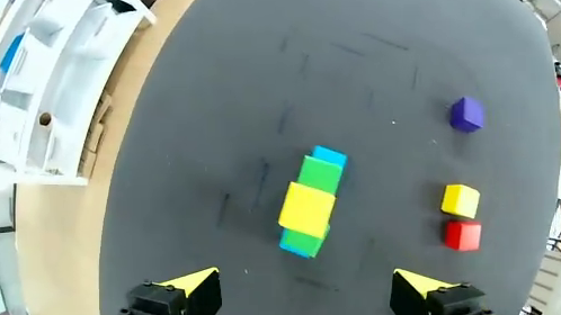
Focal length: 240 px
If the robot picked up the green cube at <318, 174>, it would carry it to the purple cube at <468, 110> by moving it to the right in the frame.
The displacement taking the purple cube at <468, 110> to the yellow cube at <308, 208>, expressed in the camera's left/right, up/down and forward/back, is 0.183 m to the left, 0.101 m down and 0.054 m back.
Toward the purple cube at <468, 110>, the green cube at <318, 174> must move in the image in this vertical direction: up.
